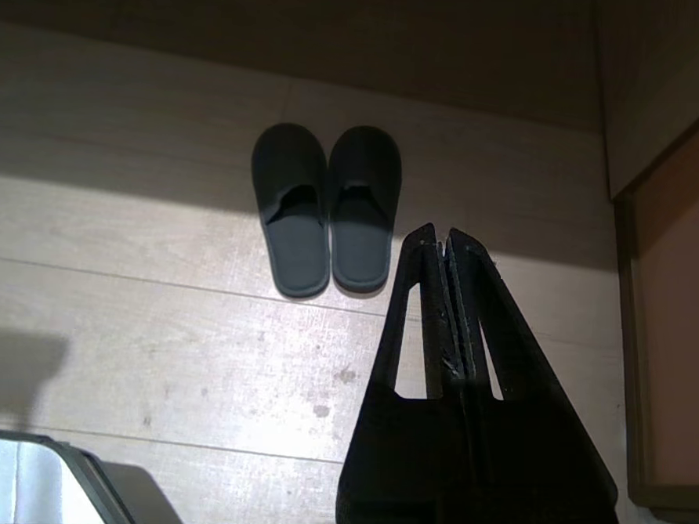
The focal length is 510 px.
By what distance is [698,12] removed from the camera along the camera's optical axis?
63.0 cm

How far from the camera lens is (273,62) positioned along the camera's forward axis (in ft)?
2.830

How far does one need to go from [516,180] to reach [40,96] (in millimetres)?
743

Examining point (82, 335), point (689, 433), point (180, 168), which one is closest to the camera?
point (689, 433)

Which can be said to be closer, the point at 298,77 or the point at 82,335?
the point at 82,335

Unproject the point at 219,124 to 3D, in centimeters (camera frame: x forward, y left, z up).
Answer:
(81.0, 19.8, 21.4)

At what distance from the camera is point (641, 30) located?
771 millimetres

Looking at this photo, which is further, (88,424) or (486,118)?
(486,118)

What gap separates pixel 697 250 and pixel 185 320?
0.666 m

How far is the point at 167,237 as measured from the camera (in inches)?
28.98

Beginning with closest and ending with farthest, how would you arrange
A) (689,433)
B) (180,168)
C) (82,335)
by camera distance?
(689,433)
(82,335)
(180,168)

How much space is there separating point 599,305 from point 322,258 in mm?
422

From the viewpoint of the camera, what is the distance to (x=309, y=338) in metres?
0.692

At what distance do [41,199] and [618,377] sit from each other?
0.853 meters

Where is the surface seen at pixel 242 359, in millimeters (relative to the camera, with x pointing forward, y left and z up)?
(678, 137, -128)

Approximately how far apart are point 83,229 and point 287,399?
367 mm

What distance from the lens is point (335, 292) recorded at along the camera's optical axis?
0.720 meters

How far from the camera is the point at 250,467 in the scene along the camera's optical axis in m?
0.628

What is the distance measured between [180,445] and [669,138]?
758 millimetres

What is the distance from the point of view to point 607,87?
2.821ft

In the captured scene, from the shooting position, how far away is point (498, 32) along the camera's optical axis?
3.022 feet

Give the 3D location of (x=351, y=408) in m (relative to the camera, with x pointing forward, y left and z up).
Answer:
(0.662, -0.004, -0.190)
